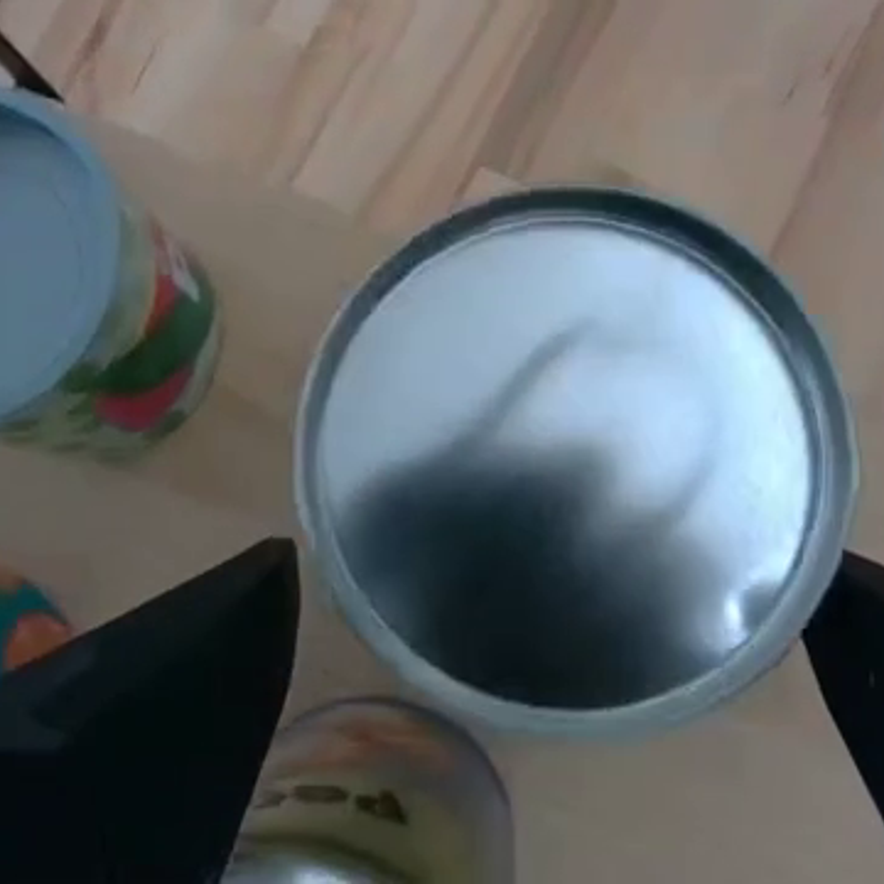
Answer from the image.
Operator: Find the distance between the placed can at (x=568, y=455) and the camera. Round it.
Robot: ~4 inches.
